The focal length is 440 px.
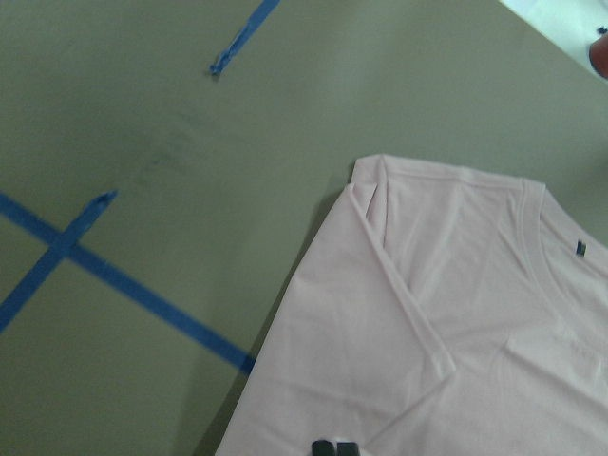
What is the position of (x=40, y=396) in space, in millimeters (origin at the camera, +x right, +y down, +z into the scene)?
(-139, 87, 231)

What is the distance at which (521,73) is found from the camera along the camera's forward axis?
16.17 inches

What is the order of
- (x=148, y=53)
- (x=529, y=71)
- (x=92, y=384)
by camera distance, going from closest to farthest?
(x=92, y=384) < (x=148, y=53) < (x=529, y=71)

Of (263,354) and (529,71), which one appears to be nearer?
(263,354)

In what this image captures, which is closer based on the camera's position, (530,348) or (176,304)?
(176,304)

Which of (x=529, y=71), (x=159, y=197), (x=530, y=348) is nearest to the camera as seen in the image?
(x=159, y=197)

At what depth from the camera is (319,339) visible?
0.281 metres

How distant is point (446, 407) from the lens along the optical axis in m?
0.296

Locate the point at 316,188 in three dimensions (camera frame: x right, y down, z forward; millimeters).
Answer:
(9, -30, 314)

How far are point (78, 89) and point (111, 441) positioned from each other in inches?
8.38

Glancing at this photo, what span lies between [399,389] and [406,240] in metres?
0.103

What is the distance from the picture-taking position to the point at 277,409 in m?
0.259

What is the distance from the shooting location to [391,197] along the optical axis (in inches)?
13.01

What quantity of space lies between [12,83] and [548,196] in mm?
408

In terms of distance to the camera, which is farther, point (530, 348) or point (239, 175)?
point (530, 348)

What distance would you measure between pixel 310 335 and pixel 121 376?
0.112m

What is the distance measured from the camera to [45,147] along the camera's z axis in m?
0.267

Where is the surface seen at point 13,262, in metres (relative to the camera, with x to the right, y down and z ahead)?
(-0.162, 0.018, 0.245)

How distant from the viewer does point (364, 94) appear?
1.149 feet

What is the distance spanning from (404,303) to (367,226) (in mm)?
60

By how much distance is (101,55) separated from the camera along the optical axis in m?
0.295

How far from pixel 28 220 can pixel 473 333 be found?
29.9 cm

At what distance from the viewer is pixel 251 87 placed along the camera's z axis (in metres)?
0.321
